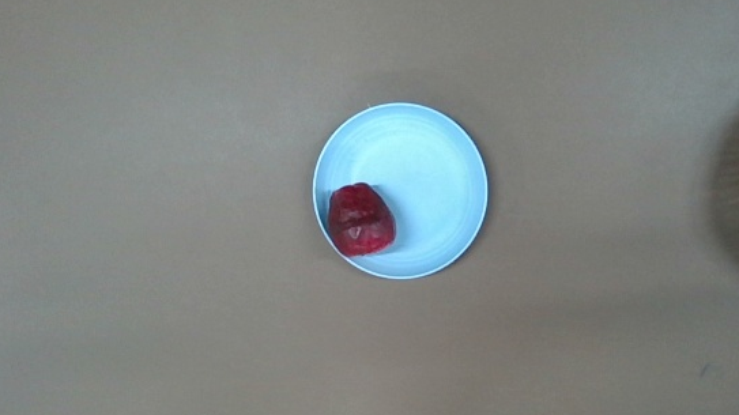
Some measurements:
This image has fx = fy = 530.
### Does the dark red apple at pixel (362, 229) measure narrower than 4 cm?
nope

### With the light blue plate at pixel (407, 150) as the fixed target, is the dark red apple moved down or up in the image?
up

